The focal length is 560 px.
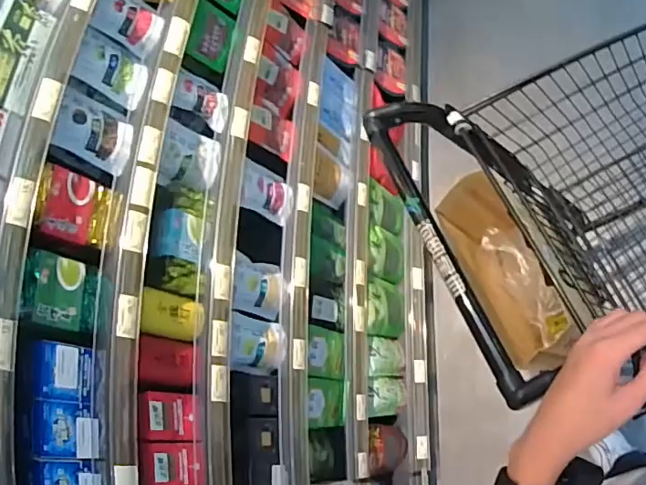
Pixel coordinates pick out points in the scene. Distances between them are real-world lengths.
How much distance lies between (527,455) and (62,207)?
2.356 feet

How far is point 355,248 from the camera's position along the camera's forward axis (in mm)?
1471

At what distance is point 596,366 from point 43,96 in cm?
78.8

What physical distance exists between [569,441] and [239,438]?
77.3 centimetres

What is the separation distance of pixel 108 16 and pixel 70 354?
1.847ft

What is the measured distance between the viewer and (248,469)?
1023 millimetres

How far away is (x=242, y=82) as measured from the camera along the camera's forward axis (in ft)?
3.802

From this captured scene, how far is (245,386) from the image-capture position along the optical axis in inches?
41.96

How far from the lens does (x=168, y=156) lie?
1007mm

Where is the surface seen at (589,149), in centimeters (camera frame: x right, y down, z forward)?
(47.4, -17.4, 92.0)

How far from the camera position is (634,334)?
36.7 cm

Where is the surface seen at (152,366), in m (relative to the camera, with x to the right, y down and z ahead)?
(-0.288, 0.195, 0.881)

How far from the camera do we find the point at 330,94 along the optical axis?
1.526 metres

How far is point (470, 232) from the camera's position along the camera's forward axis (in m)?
0.940

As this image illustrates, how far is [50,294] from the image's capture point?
74.6 centimetres

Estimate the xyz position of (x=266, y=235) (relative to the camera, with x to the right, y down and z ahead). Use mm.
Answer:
(-123, -16, 1227)

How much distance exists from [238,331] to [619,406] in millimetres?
806
